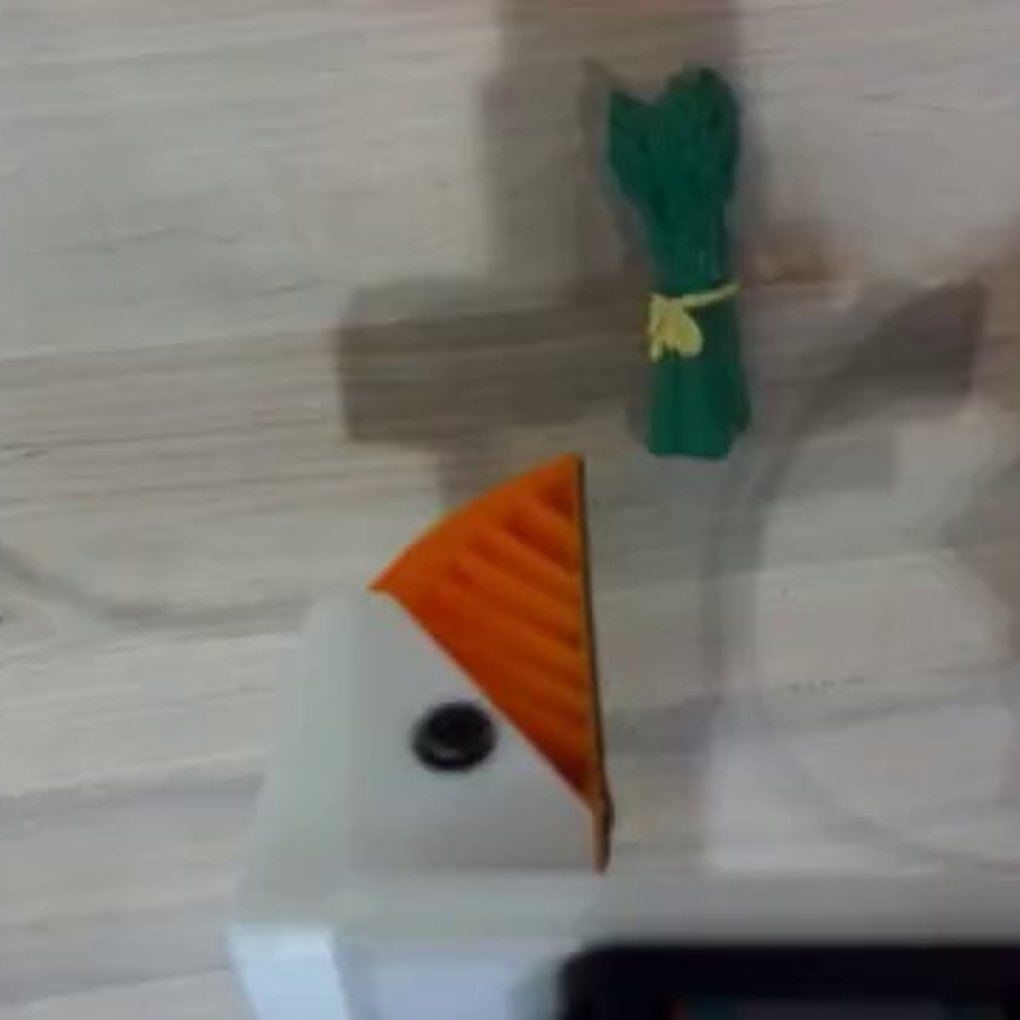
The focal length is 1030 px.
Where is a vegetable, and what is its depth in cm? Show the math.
Pixel: (678, 262)
Edges: (672, 78), (683, 455)
Apparent size = sqrt((683 - 672)**2 + (455 - 78)**2) = 377 px
Physical size ~ 9.8 cm
Distance from the camera = focal length * physical size / apparent size = 1030 * 9.8 / 377 = 26.8 cm
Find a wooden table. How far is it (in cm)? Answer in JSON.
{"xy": [58, 426], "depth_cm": 28.1}
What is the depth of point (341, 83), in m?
0.264
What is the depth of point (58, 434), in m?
0.282
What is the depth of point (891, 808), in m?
0.356
